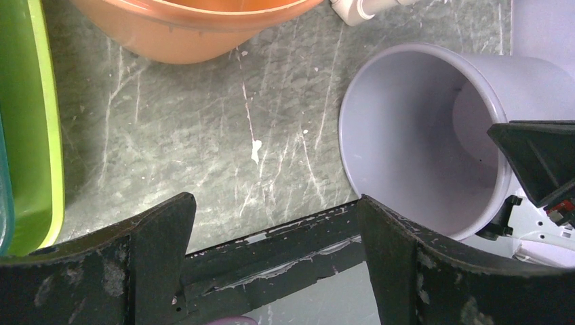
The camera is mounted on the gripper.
What is the separation between the fingertips and the bucket @ [430, 95]?
A: 40.4 cm
B: 22.8 cm
C: 71.6 cm
A
Is the target, the white pipe @ [354, 13], left or right of where the fingers are?
A: right
B: left
A
What advance is still needed to bring the fingertips level with the white pipe @ [354, 13]?
A: 163.0 cm
B: 75.1 cm
C: 353.7 cm
D: 34.6 cm
D
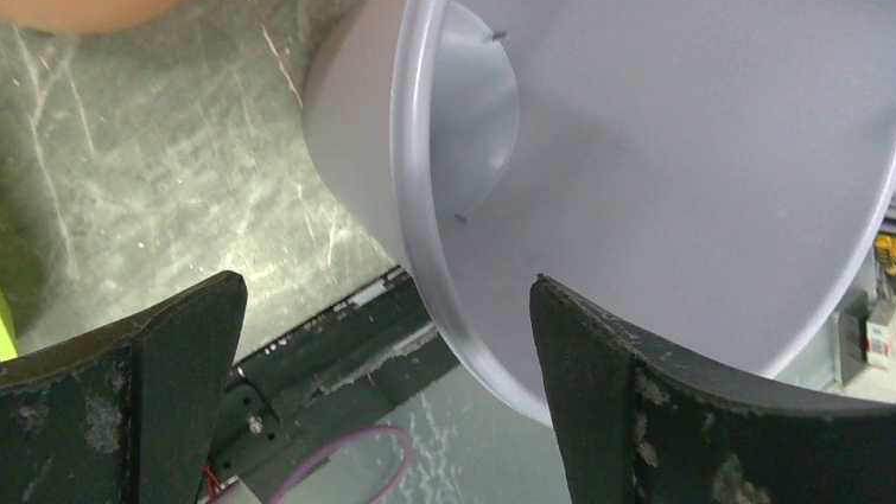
What is the separation between the fingertips and the bucket @ [604, 115]?
A: 45.8 cm
B: 25.7 cm
C: 81.7 cm
B
